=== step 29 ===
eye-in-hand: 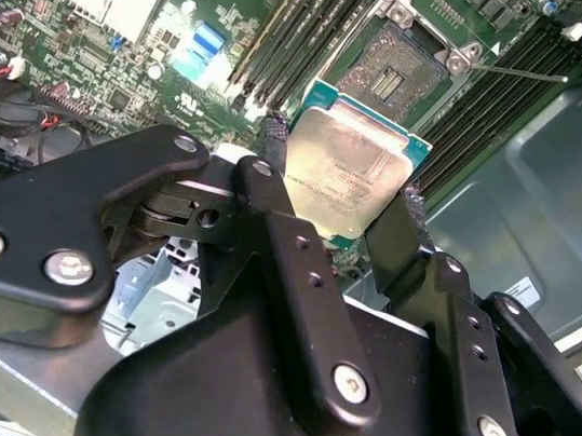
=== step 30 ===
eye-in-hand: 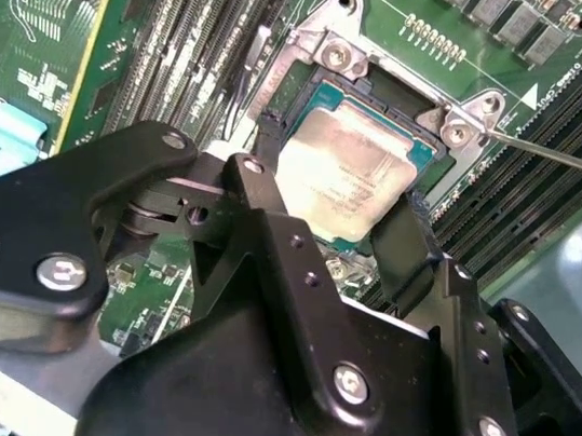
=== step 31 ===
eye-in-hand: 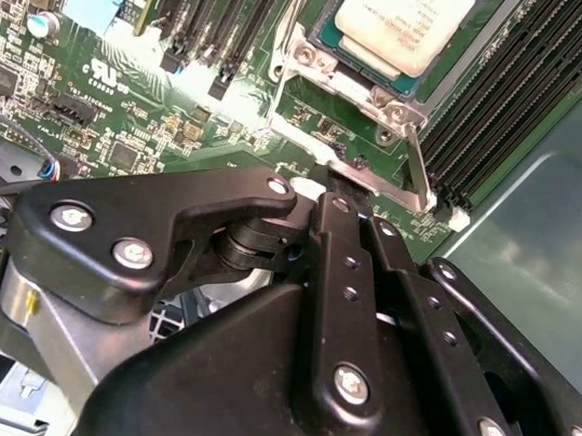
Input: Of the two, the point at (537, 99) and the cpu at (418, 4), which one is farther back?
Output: the point at (537, 99)
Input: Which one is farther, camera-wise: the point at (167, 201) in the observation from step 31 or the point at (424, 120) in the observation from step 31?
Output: the point at (424, 120) in the observation from step 31
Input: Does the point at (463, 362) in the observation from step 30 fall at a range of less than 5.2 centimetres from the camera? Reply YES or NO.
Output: NO
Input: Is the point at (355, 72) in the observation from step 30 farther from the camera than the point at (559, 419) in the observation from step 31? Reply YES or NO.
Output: YES
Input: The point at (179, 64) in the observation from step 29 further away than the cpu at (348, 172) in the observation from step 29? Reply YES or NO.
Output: YES
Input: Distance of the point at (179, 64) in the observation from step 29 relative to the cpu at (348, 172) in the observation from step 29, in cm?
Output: about 16.5 centimetres
